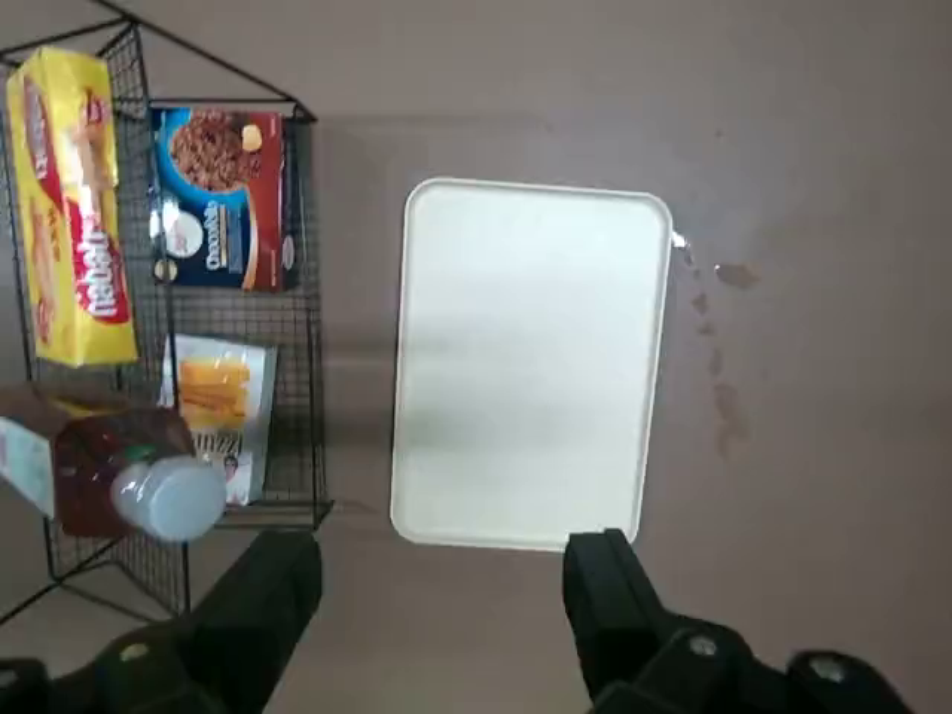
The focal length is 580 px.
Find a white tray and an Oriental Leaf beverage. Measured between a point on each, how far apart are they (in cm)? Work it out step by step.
White tray: at (519, 365), depth: about 60.5 cm
Oriental Leaf beverage: at (110, 478), depth: about 30.0 cm
Difference in the image plane: about 24.3 cm
Depth difference = 60.5 - 30.0 = 30.5 cm
Distance = sqrt(difference in the image plane^2 + depth difference^2) = sqrt(24.3^2 + 30.5^2) = 39.0 cm
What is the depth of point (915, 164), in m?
0.577
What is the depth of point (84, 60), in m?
0.359
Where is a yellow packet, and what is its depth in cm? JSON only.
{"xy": [69, 208], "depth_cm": 36.4}
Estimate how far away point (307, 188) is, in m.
0.576
